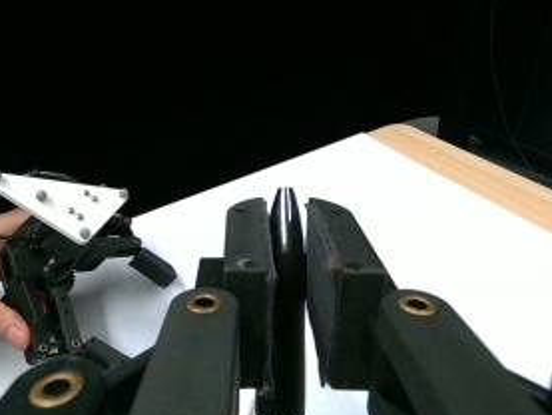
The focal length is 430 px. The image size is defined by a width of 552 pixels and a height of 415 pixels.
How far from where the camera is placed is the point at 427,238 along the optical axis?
419 mm

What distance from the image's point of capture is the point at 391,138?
62.1 centimetres

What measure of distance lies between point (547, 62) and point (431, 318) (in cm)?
168.9

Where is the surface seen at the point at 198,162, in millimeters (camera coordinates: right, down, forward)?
(-183, -106, 1004)

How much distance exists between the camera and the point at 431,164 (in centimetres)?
56.0

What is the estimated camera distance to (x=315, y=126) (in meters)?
1.19

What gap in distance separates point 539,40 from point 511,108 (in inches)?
9.24

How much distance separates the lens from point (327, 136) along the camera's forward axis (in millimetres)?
1240

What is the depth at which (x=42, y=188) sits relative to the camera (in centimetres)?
26.5

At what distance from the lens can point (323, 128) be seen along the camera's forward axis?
1215mm

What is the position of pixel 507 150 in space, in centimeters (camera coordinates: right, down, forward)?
(83.9, -20.9, 163.9)

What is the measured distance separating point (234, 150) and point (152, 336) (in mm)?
750

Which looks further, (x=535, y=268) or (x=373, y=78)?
(x=373, y=78)

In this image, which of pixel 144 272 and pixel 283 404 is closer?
pixel 283 404

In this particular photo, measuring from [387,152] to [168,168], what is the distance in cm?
56.2

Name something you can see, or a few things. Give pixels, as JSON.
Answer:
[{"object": "black pen", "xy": [283, 292]}]

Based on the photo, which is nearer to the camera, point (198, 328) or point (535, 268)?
point (198, 328)

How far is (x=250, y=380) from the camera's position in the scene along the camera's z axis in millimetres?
80
